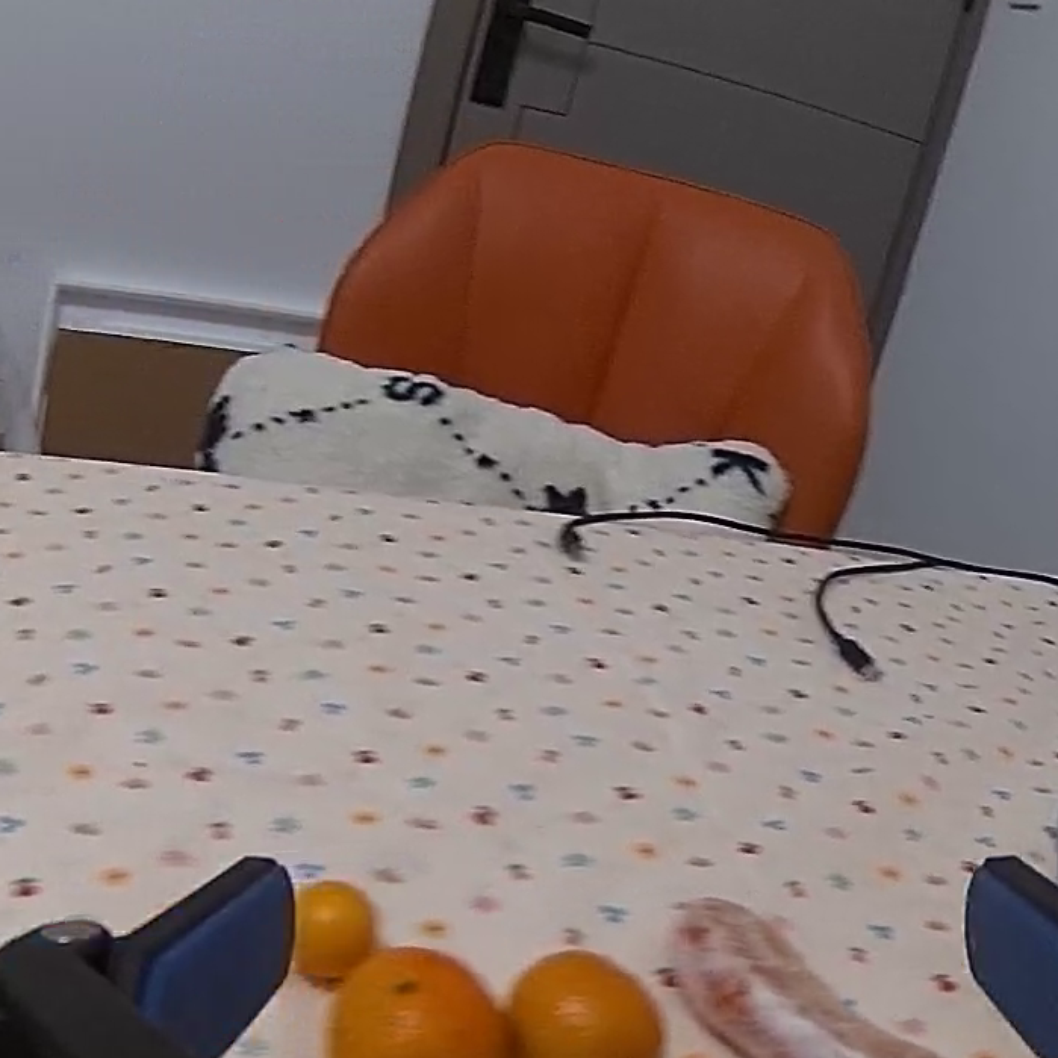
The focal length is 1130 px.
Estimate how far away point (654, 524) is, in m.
0.607
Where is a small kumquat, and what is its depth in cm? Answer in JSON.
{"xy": [330, 927], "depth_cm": 25.9}
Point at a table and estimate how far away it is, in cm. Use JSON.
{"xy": [117, 684], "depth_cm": 34.9}
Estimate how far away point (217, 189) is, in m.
1.511
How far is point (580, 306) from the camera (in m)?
0.976
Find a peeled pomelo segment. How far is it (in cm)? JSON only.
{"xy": [805, 1025], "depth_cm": 26.8}
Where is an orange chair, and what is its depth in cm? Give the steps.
Location: (601, 303)
Edges: (387, 217), (869, 402)
Size in the image = √((869 - 387)² + (402 - 217)²) = 516 px
True size ≈ 44.3 cm
Distance from the camera = focal length · true size / size in the image = 1130 · 44.3 / 516 = 97.0 cm
